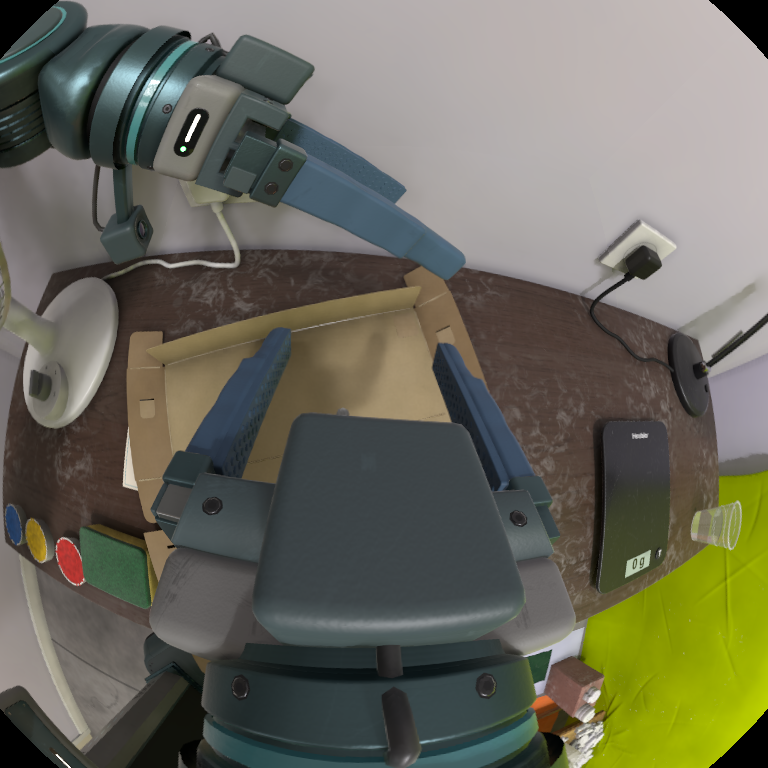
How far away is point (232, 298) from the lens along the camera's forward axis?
0.960ft

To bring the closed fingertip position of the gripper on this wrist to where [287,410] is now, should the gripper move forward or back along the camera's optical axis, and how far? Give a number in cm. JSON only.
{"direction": "forward", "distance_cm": 10.1}

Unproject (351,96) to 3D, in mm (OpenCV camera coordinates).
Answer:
(-24, -209, 149)

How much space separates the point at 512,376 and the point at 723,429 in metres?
1.095

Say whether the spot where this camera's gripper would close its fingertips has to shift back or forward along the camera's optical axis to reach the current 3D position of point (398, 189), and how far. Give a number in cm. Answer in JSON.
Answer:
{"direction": "forward", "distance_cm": 2.0}

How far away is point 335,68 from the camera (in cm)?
12.5

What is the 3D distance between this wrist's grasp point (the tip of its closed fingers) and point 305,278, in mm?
187

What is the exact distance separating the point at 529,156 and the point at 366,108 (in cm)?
14.0

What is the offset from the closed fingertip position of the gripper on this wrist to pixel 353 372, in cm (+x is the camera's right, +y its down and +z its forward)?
(-1.8, 0.9, 12.0)

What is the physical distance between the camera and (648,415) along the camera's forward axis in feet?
1.089

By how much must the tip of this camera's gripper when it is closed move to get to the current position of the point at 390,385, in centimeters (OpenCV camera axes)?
(1.8, 2.1, 12.1)

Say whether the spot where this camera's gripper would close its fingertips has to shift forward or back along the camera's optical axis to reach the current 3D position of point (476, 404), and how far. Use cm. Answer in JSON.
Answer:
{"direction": "back", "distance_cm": 5.0}

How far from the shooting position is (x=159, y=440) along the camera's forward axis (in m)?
0.234

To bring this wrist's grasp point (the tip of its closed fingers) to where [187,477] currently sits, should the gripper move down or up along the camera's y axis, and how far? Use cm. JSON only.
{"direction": "down", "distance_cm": 4.4}

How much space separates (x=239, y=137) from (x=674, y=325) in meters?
0.709

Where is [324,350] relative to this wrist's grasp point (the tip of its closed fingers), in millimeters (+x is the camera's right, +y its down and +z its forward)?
(-46, -12, 122)

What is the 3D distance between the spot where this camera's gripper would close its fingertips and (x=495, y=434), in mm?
91

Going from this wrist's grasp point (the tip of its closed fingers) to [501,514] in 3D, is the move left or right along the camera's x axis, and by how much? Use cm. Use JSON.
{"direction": "right", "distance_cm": 3.8}

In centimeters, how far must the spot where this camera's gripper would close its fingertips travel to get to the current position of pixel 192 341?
18.1

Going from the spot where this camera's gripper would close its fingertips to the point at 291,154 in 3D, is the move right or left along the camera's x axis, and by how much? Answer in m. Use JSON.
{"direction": "left", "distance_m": 0.018}
